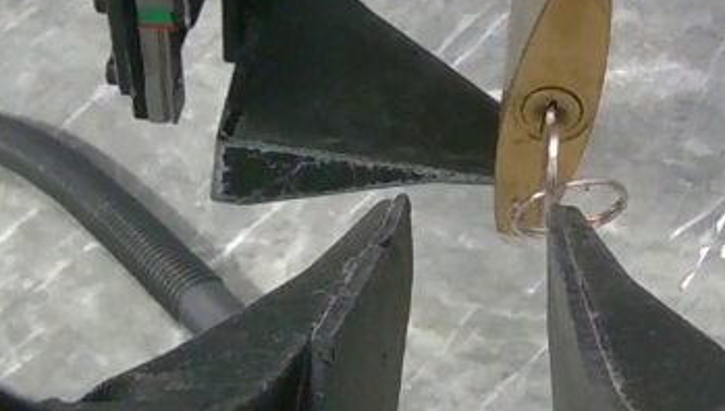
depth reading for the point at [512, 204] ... 189 mm
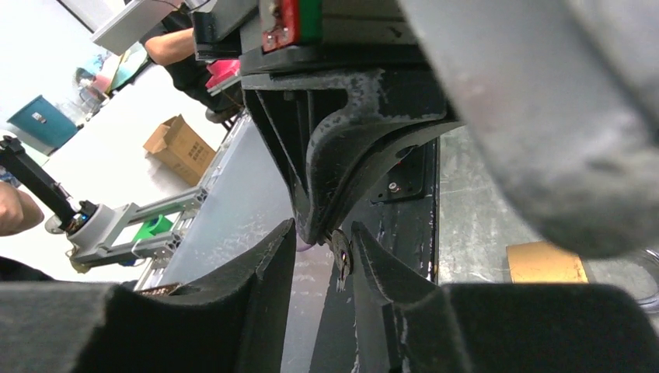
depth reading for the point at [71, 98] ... 2387 mm
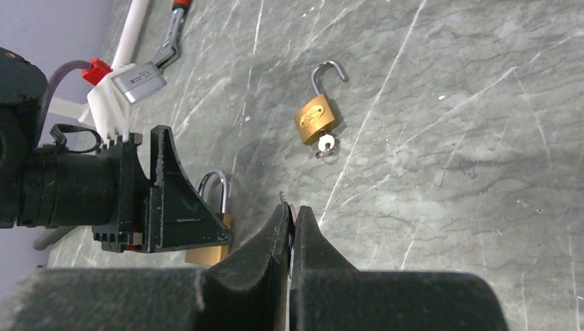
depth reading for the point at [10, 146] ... 200 mm
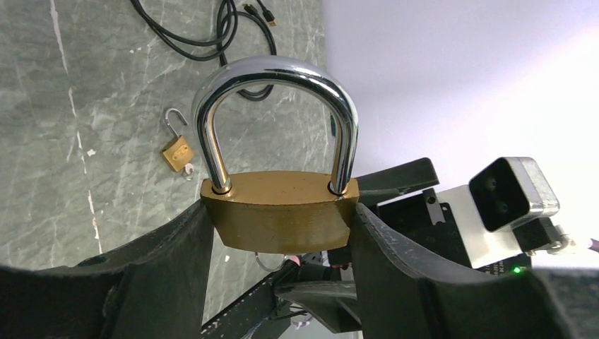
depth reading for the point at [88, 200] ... 298 mm
